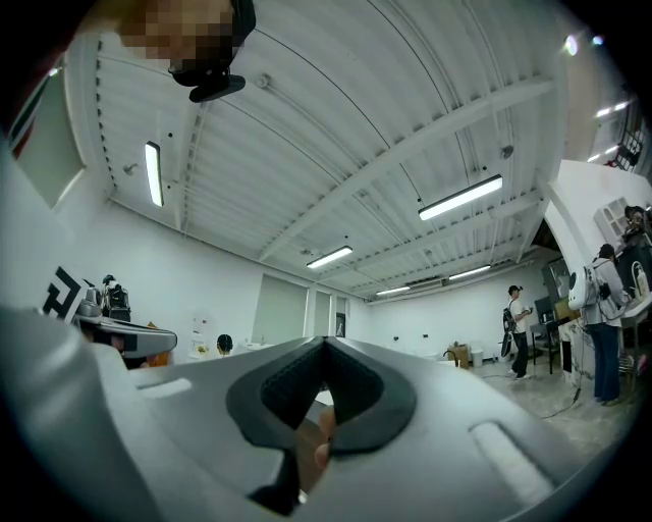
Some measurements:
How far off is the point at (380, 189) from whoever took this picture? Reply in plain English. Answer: 1.86 m from the camera.
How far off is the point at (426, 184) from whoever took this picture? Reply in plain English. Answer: 1.68 m, roughly.
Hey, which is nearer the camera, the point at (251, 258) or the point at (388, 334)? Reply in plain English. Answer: The point at (251, 258) is nearer.
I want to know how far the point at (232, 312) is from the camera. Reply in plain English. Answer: 2.95 m or so.
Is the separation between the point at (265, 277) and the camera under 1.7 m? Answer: no
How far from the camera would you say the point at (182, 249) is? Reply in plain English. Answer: Maybe 2.55 m.
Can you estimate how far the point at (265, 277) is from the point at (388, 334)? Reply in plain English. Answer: Looks like 4.59 m.
